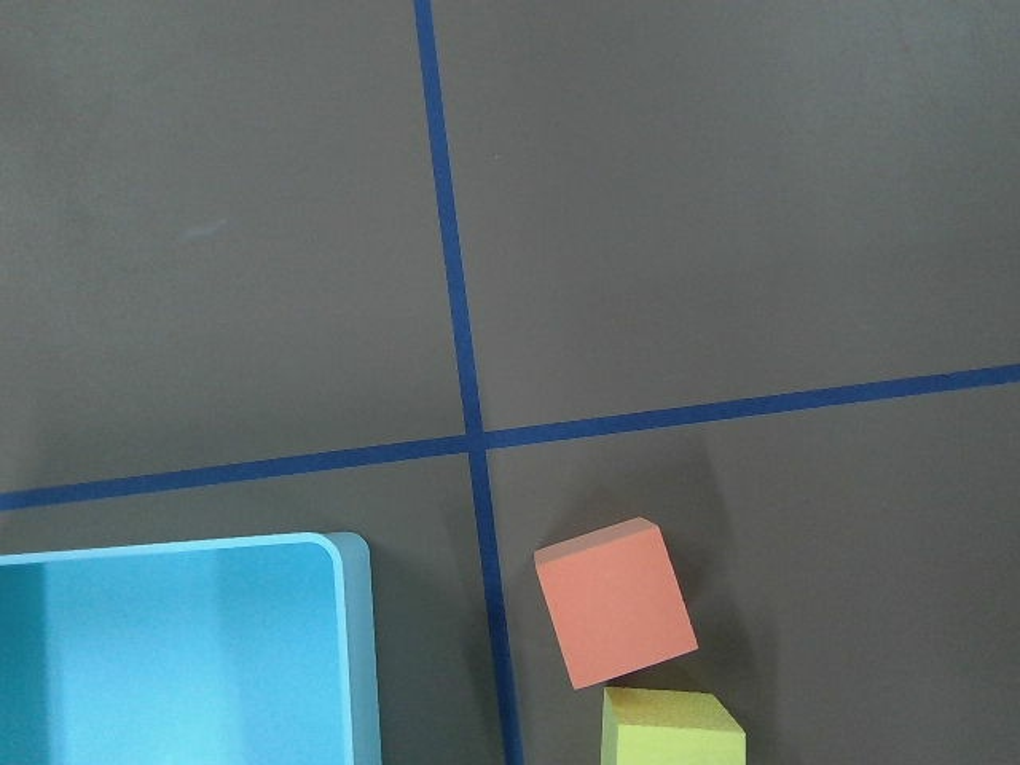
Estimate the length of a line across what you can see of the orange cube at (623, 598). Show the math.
Real size ≈ 6.0 cm
Edge pixels: (553, 621), (676, 581)
Size in pixels = sqrt((676 - 553)^2 + (621 - 581)^2) = 129 px
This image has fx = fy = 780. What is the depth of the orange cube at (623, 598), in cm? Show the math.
Distance = focal length * real size / size in pixels = 780 * 6.0 / 129 = 36.3 cm
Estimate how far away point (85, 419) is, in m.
0.433
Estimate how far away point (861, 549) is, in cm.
42.5
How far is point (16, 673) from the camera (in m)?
0.416
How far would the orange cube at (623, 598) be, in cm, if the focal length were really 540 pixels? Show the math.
Distance = focal length * real size / size in pixels = 540 * 6.0 / 129 = 25.1 cm
